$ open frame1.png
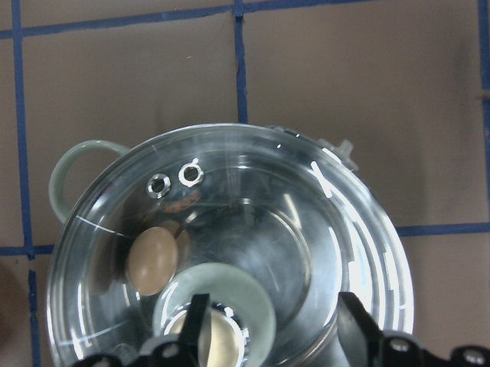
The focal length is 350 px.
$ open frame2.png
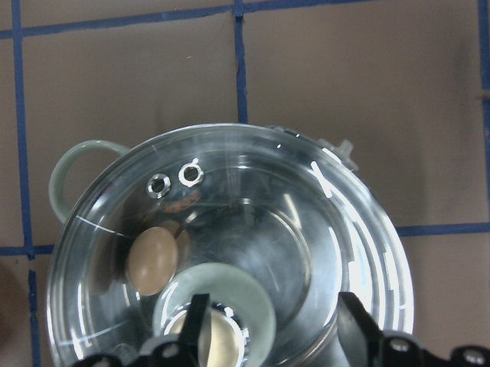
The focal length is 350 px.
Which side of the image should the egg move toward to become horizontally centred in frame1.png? Right
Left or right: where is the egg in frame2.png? Left
